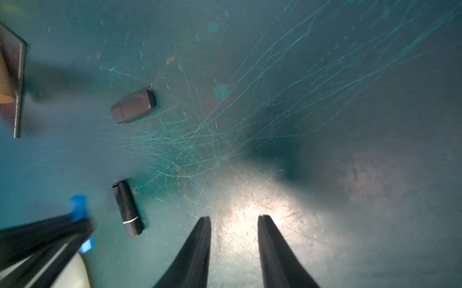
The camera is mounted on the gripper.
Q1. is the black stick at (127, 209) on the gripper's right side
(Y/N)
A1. N.

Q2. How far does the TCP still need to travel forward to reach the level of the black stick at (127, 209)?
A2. Approx. 6 cm.

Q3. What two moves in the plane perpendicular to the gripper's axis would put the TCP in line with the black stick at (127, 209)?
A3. 11 cm left; 5 cm down.

